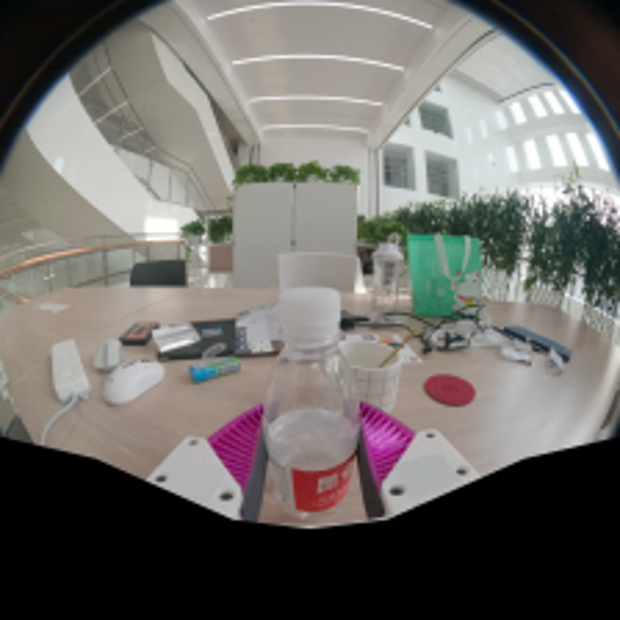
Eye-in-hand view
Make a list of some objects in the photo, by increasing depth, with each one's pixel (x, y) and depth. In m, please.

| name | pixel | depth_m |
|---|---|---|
| white paper cup | [377, 386] | 0.250 |
| white computer mouse | [128, 380] | 0.258 |
| red round coaster | [452, 391] | 0.310 |
| blue glue tube | [228, 366] | 0.362 |
| green gift bag | [444, 272] | 0.642 |
| white chair | [297, 269] | 1.077 |
| white cabinet | [269, 220] | 2.759 |

